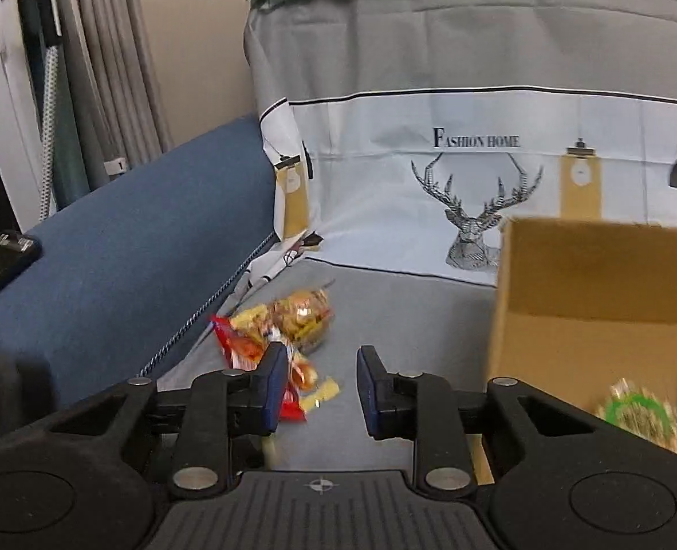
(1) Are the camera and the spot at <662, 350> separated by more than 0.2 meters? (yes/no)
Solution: yes
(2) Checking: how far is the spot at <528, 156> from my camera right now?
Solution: around 53.1 centimeters
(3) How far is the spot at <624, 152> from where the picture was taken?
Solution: around 47.5 centimeters
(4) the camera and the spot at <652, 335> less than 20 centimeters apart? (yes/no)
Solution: no
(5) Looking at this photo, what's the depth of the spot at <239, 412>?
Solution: around 9.0 centimeters
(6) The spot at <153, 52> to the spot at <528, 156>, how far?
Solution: around 90.5 centimeters
